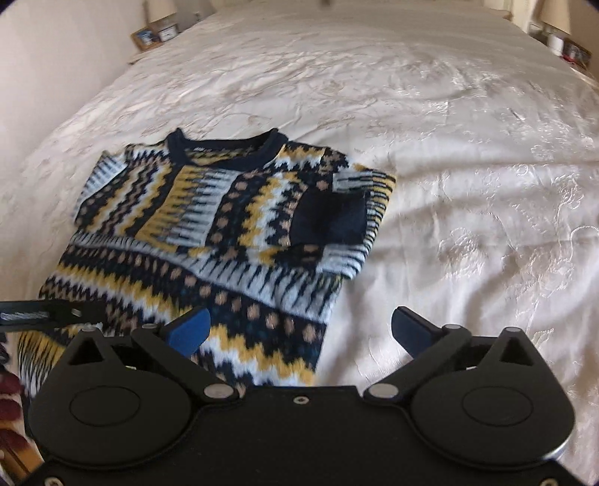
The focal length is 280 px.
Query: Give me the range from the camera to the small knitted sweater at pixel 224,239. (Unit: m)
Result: around 0.253 metres
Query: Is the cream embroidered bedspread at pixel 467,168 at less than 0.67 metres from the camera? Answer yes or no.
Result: yes
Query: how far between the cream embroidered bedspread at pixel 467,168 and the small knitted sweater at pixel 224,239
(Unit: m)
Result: around 0.280 metres
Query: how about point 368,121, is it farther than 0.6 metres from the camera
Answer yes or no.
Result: no
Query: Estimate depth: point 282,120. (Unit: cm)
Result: around 38.7 centimetres
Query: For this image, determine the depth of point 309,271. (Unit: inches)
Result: around 8.6 inches
